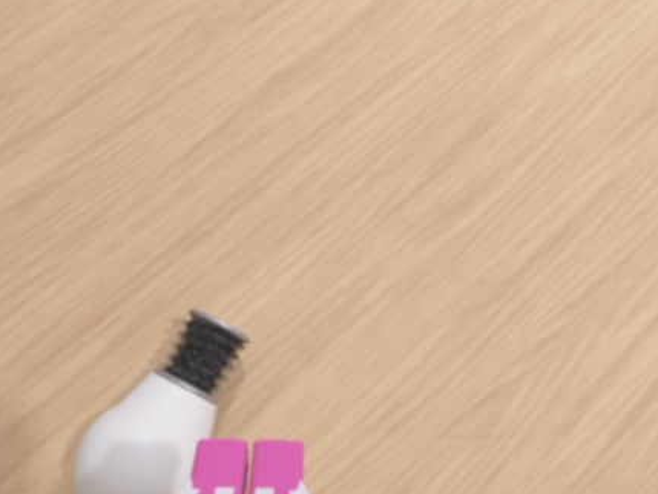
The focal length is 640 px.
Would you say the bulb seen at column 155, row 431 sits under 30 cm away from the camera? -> Yep.
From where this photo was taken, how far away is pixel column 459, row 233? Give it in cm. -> 26.8 cm.
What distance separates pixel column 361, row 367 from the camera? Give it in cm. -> 25.2 cm.
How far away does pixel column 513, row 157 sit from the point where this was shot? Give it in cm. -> 27.9 cm.
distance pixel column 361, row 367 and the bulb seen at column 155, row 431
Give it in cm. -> 8.2 cm.
